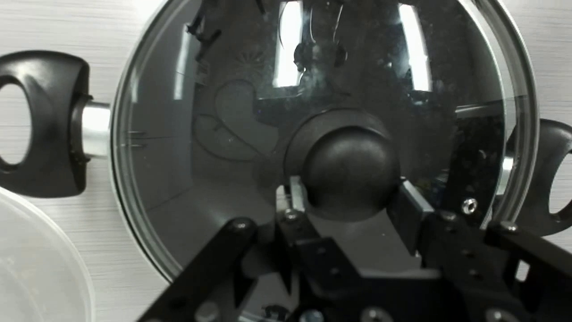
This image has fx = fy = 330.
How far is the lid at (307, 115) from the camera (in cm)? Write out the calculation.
Actual size: about 26.5 cm
Opposite edges: (113, 150), (531, 75)
Size in pixels = sqrt((531 - 113)^2 + (150 - 75)^2) = 425 px
Depth = focal length * actual size / size in pixels = 330 * 26.5 / 425 = 20.6 cm
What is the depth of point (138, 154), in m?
0.20
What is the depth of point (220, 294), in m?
0.09
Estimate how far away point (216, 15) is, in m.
0.19
